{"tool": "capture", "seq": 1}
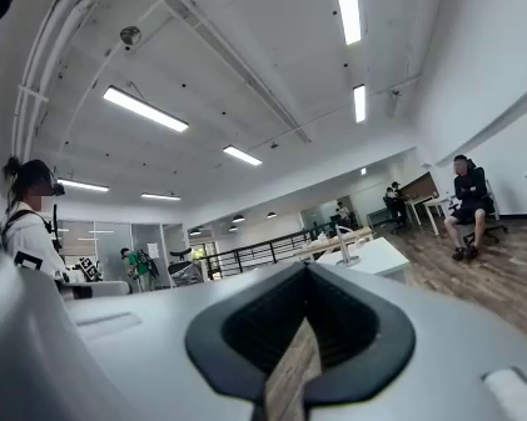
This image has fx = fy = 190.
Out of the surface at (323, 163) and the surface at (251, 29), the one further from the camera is the surface at (323, 163).
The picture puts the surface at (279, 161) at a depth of 5.4 m.
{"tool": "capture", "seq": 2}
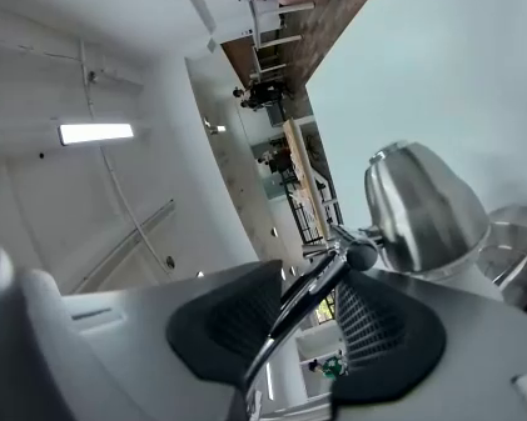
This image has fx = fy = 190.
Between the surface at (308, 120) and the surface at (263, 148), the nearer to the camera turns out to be the surface at (308, 120).
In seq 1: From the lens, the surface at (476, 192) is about 1.5 m away.
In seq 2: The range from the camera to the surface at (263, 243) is 5.2 m.
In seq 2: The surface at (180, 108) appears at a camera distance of 3.3 m.
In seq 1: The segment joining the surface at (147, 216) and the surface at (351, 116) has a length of 6.8 m.
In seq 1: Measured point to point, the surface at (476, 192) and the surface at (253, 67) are 3.7 m apart.
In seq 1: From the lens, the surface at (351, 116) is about 4.0 m away.
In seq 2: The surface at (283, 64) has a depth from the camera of 3.9 m.
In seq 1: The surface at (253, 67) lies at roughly 2.4 m from the camera.
